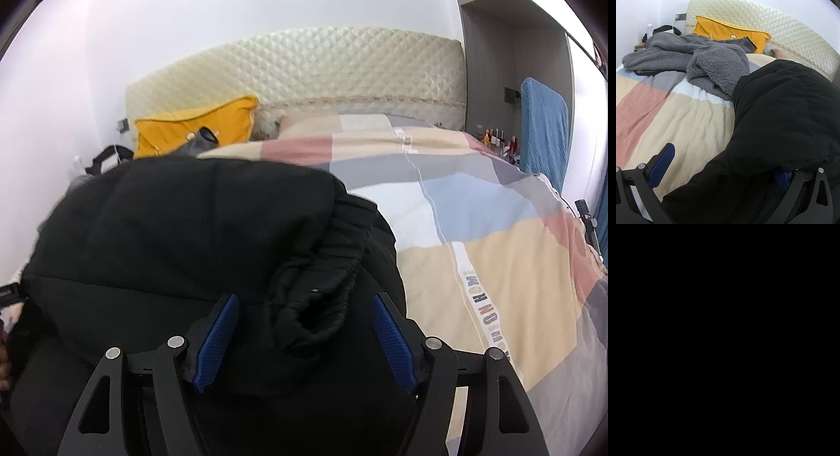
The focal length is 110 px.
Q1. Which of the yellow pillow @ (730, 37) and the bed @ (638, 112) is at the front, depth-wise? Reply in plain English.
A1. Of the yellow pillow @ (730, 37) and the bed @ (638, 112), the shallower in depth is the bed.

Q2. What's the straight distance from the grey fleece @ (702, 58) over to the surface at (637, 64)? Reply in plain English.
A2. Straight-line distance, the grey fleece @ (702, 58) to the surface at (637, 64): 27.8 cm.

Q3. In terms of distance to the camera, which is greater: the grey fleece @ (702, 58) or the surface at (783, 45)? Reply in plain English.
A3. Between the surface at (783, 45) and the grey fleece @ (702, 58), the one that lies farther from the camera is the surface at (783, 45).

Q4. What depth does the camera see the surface at (664, 155) at? Reply in plain English.
A4. From the viewpoint of this photo, the surface at (664, 155) is 7.7 cm away.

